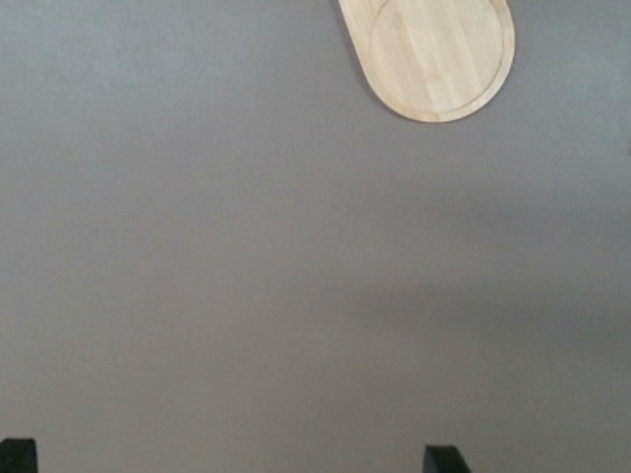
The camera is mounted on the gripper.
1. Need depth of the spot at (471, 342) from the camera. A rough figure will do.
The depth is 26 inches.
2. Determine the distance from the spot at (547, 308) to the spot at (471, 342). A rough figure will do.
Estimated: 3 inches.
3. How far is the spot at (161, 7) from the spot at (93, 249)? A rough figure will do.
The distance is about 9 inches.
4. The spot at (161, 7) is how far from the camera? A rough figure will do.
The camera is 23 inches from the spot at (161, 7).
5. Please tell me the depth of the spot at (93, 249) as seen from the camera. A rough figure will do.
It's 25 inches away.
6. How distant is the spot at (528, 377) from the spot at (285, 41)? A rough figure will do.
16 inches or so.
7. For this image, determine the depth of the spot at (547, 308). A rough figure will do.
The camera is 26 inches from the spot at (547, 308).
